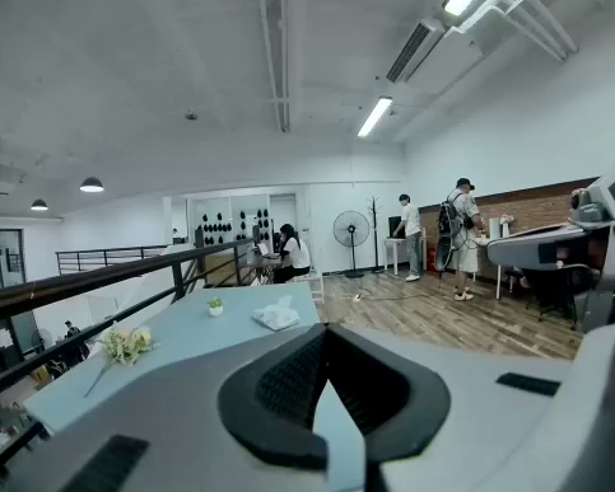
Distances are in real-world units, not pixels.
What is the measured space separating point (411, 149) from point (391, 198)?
4.242 feet

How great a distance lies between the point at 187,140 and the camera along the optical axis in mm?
3620

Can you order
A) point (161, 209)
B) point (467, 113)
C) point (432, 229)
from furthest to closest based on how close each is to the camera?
point (161, 209)
point (432, 229)
point (467, 113)

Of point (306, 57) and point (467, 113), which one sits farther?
point (467, 113)

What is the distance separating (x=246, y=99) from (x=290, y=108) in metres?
0.830

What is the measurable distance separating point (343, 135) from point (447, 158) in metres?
2.328

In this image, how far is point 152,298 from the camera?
3.107 ft

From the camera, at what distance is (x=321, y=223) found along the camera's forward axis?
13.660 feet

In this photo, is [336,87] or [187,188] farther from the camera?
[187,188]

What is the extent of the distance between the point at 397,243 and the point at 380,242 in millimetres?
425

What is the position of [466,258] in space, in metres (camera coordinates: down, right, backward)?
(0.205, 2.006, -1.990)

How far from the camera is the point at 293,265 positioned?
282.2cm

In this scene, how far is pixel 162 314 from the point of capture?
82.3 cm

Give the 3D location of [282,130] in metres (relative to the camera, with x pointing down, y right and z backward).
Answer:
(-2.548, -0.601, -3.792)

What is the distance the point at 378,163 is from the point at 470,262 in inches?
119.88

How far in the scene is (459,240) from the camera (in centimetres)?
203.5

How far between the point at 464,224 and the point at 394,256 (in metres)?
1.978

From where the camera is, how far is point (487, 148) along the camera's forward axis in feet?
6.452

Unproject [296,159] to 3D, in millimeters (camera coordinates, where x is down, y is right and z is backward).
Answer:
(-1886, -271, -3935)

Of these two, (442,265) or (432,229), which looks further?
(432,229)

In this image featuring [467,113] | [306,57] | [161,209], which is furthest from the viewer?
[161,209]

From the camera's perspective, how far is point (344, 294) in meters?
3.069

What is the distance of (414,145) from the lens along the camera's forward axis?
11.912 ft
